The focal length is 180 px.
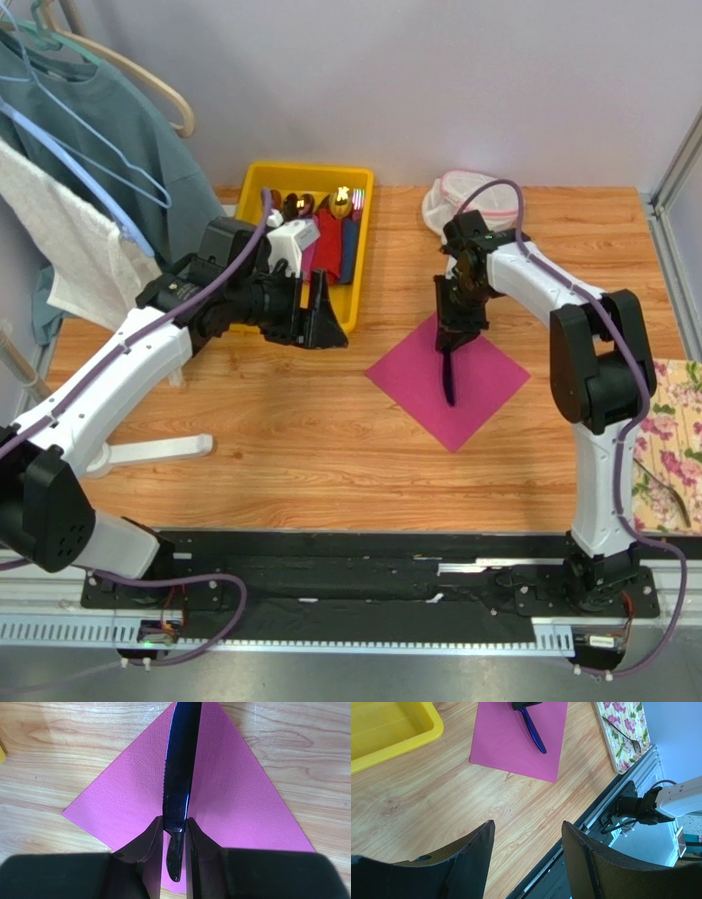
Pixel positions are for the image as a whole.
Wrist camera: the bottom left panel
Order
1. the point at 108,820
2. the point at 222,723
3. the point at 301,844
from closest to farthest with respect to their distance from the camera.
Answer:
the point at 222,723, the point at 301,844, the point at 108,820

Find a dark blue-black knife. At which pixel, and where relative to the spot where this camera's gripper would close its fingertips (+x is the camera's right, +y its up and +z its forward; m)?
(180,772), offset (0.005, 0.036, -0.032)

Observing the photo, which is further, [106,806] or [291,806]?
[106,806]

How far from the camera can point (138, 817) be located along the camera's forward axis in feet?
0.593

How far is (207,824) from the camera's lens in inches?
6.54

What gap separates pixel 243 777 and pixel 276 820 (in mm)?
52

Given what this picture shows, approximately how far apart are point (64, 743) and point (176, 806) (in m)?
0.104

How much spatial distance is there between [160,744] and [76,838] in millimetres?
188

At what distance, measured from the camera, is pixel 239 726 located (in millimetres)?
107

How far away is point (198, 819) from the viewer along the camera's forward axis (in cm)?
16.5

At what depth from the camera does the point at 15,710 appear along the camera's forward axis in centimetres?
13.4

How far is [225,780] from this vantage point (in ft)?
0.438

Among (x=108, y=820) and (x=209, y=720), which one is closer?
(x=209, y=720)

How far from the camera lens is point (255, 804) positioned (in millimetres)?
141

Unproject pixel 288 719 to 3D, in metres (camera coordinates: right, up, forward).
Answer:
(0.065, 0.046, 0.099)

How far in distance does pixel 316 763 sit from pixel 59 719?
0.180 metres

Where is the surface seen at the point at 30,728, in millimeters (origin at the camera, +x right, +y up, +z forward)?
(-115, 57, 141)

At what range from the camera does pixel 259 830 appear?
15.7cm
